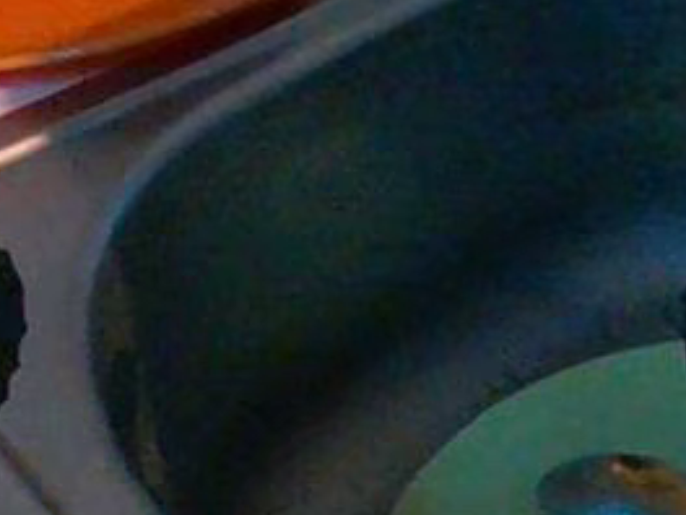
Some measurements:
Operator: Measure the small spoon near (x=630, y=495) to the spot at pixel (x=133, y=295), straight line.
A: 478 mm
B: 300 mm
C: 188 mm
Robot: C
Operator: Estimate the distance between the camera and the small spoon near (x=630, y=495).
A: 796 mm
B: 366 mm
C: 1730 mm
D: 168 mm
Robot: B
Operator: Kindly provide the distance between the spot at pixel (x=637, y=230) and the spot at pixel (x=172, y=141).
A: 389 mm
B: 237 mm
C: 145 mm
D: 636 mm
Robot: B
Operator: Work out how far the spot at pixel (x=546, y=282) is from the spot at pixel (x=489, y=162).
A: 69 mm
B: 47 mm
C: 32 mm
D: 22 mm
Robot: A
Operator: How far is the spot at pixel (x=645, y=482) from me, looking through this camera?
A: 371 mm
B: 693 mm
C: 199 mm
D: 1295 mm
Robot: A
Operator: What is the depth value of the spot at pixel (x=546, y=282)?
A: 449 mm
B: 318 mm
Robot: A
